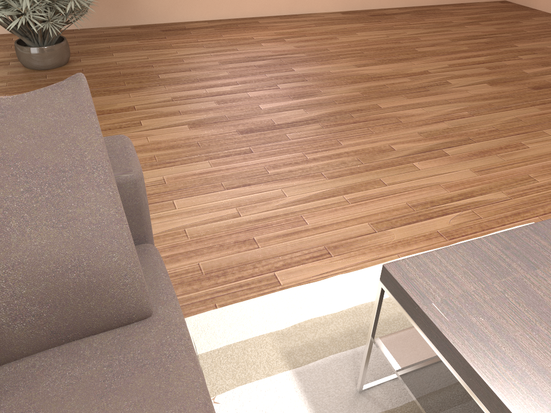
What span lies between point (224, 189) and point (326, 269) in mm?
797

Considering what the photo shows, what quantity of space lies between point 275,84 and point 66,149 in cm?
302

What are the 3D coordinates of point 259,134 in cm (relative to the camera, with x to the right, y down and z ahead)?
(-10, -48, 314)

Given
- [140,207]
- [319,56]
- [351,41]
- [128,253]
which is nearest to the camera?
[128,253]

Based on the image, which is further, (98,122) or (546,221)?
(546,221)

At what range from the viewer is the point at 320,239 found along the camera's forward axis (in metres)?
2.25

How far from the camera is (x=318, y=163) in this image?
9.32 feet

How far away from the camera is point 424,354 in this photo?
1.39 meters

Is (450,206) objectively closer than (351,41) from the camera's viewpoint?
Yes

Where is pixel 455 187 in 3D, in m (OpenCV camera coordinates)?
(1.01, -0.11, 2.66)

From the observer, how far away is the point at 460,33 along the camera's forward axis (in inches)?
212

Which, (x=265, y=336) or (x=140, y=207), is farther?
(x=265, y=336)

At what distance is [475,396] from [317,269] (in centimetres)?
109

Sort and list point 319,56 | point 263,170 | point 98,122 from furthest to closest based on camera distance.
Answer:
1. point 319,56
2. point 263,170
3. point 98,122

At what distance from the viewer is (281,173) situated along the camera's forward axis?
2.73m

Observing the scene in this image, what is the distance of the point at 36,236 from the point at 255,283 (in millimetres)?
1157

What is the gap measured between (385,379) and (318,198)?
3.67 ft

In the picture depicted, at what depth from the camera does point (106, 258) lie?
3.26 ft

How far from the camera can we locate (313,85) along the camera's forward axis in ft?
12.8

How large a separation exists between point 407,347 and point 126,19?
194 inches

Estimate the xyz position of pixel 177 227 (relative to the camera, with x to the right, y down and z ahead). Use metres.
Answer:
(-0.47, 0.10, 2.29)

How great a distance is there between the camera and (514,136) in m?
3.23

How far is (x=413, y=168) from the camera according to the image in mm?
2823
